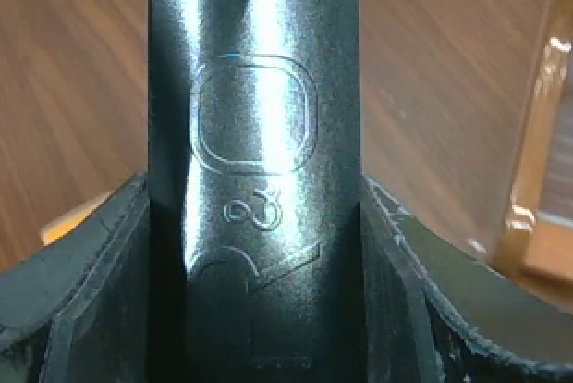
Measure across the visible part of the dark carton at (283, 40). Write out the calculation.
Physical size ~ 3.8 cm
Opposite edges: (148, 40), (357, 40)
Apparent size = 357 - 148 = 209 px
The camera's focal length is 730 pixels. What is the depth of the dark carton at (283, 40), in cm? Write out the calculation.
Distance = focal length * physical size / apparent size = 730 * 3.8 / 209 = 13.3 cm
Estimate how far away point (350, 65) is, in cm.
13.0
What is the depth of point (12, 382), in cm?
6.1
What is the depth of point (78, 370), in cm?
8.2
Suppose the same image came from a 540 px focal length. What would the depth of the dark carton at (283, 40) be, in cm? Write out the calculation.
Distance = focal length * physical size / apparent size = 540 * 3.8 / 209 = 9.8 cm
